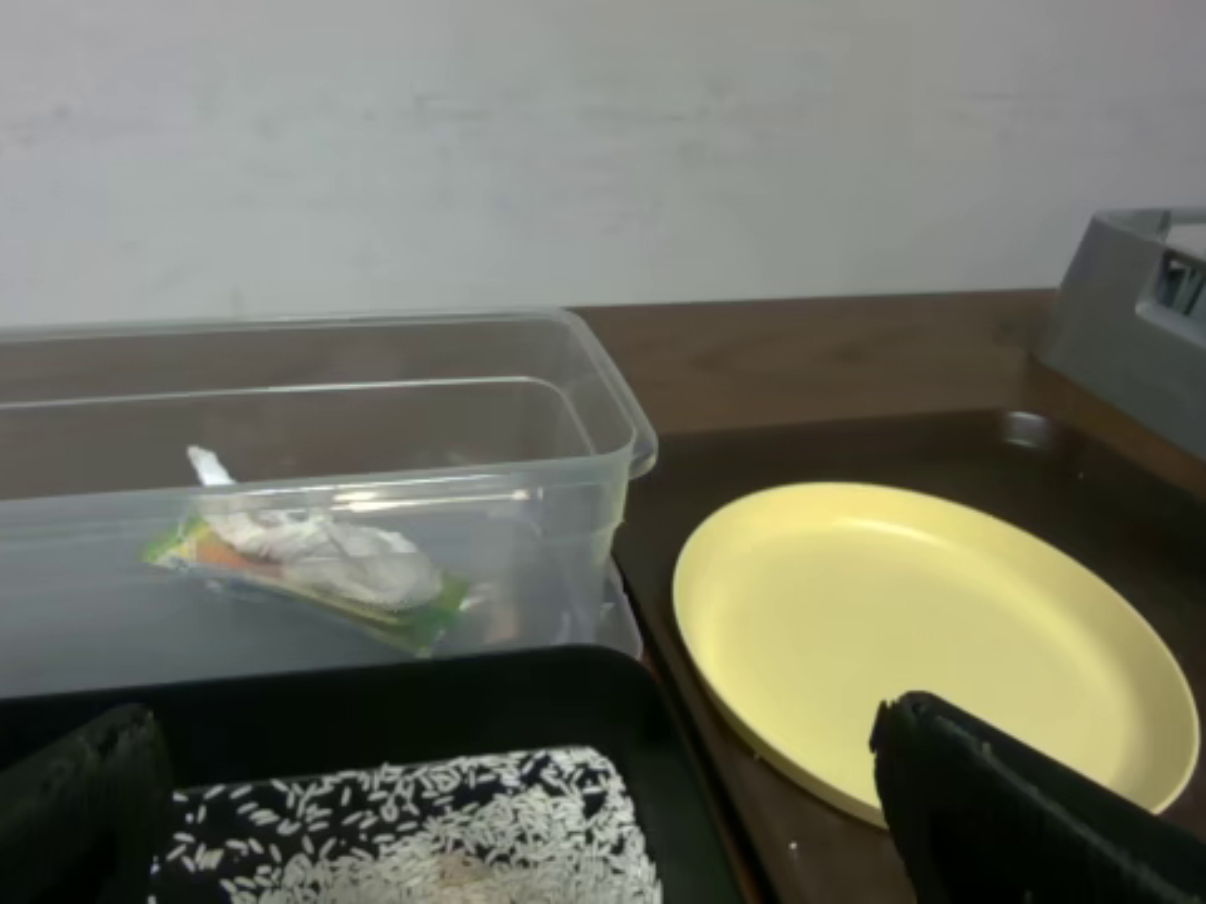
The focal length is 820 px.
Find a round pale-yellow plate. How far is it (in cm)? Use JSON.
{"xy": [865, 593], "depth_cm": 35.2}
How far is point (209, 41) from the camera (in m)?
0.491
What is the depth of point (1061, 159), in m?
0.637
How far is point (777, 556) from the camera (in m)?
0.368
